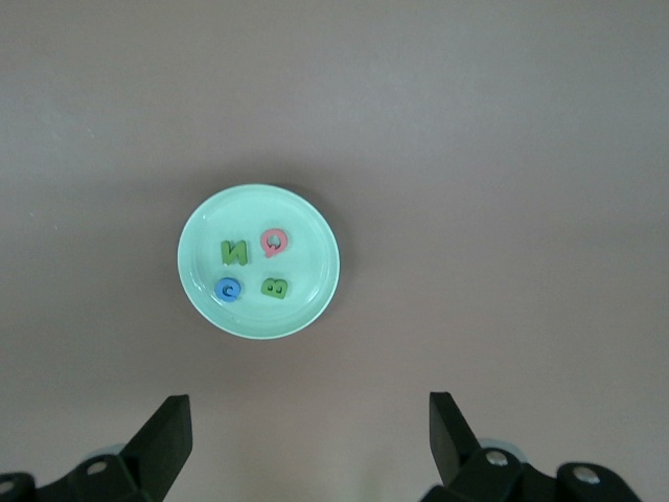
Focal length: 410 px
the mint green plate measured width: 19.8 centimetres.
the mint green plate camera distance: 49.9 centimetres.
